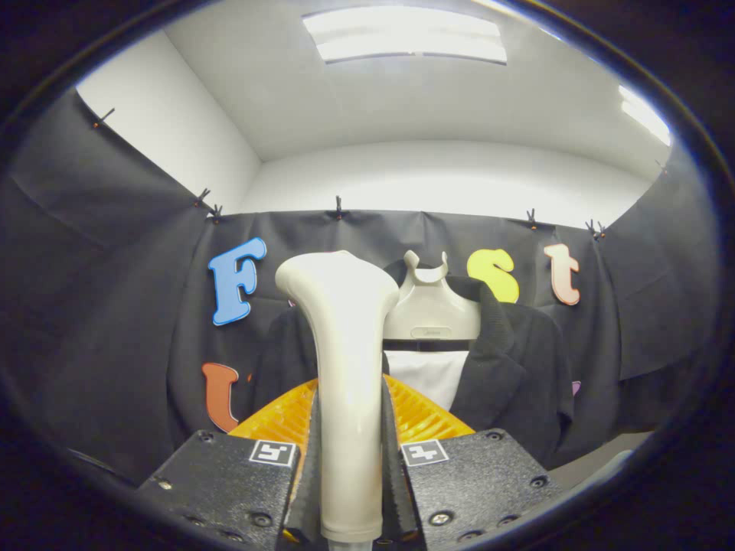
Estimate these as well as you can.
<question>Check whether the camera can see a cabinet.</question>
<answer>No.</answer>
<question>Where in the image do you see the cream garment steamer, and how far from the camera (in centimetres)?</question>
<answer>(346,360), 11.7 centimeters</answer>
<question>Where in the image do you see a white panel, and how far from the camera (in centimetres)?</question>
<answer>(429,379), 22.3 centimeters</answer>
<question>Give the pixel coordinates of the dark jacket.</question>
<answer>(517,360)</answer>
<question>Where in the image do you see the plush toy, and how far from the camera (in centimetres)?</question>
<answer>I can't find the plush toy in this picture.</answer>
